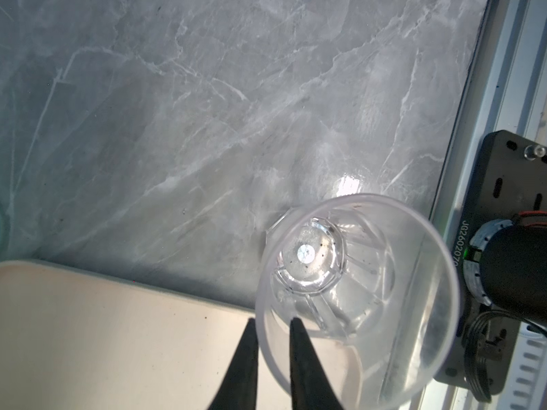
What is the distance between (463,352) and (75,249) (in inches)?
12.04

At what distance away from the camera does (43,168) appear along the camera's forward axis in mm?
159

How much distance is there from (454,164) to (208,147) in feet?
0.660

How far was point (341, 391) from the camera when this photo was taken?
179 mm

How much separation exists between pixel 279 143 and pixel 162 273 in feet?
0.406

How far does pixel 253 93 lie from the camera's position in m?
0.172

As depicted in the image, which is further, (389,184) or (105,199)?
(389,184)

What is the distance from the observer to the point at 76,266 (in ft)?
0.534

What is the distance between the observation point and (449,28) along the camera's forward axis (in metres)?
0.187

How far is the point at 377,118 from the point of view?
0.183 meters

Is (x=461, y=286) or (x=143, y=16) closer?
(x=143, y=16)

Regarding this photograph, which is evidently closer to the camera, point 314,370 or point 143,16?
point 314,370

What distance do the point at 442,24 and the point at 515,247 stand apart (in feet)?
0.560

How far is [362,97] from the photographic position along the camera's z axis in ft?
0.594

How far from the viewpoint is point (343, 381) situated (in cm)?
18.0

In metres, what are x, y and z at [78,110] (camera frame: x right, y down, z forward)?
(-0.136, -0.061, 0.160)

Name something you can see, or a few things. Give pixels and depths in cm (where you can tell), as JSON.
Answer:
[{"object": "cream rectangular tray", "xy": [97, 337], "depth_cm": 16.3}, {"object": "clear faceted plastic tumbler", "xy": [356, 301]}, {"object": "grey marble desk", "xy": [203, 124], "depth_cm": 16.9}]

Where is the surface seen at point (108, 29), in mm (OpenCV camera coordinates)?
(-116, -116, 160)
